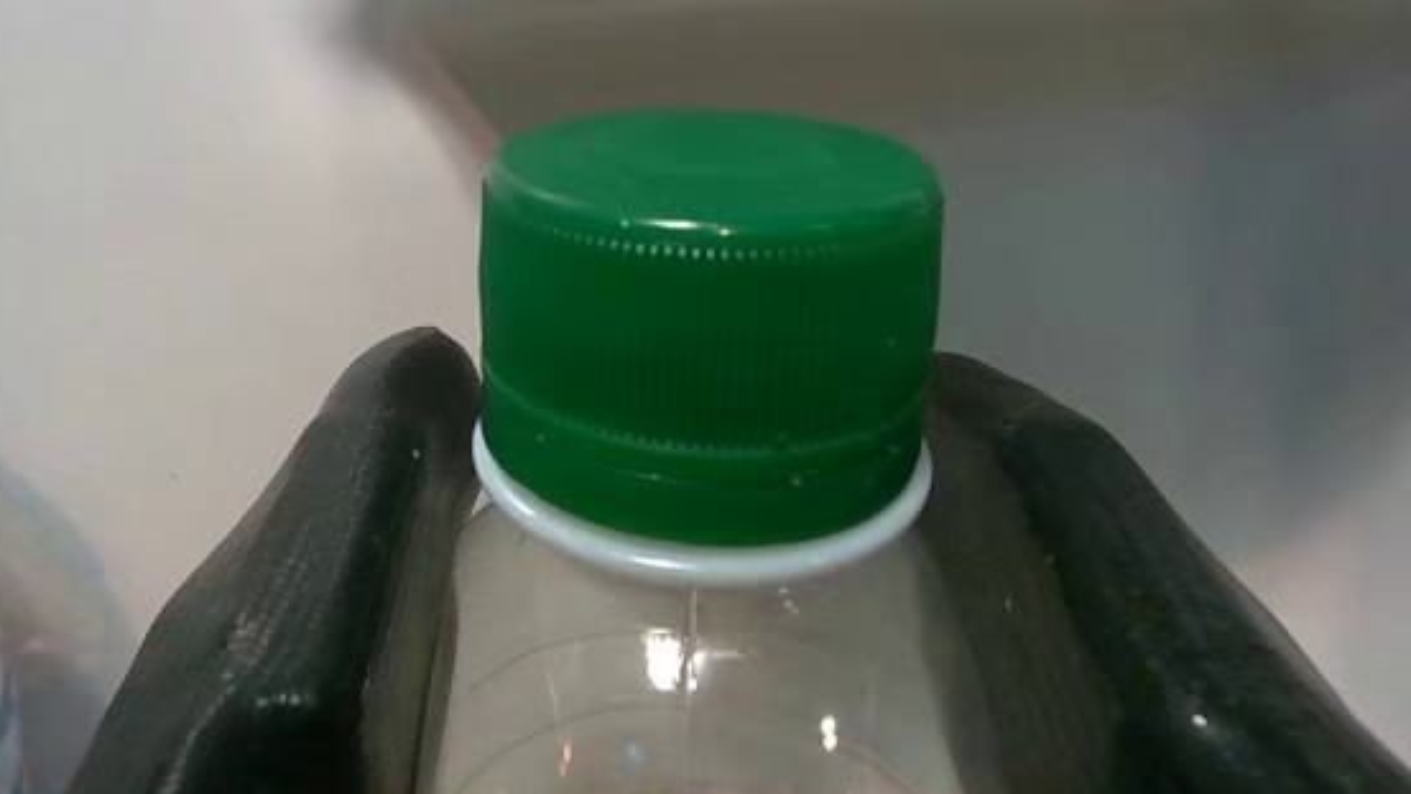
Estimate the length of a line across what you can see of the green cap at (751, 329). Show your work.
True size ≈ 3.0 cm
Edges: (482, 317), (933, 338)
Apparent size = sqrt((933 - 482)^2 + (338 - 317)^2) = 451 px
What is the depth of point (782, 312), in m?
0.060
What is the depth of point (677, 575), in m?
0.067
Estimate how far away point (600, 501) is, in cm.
6.7
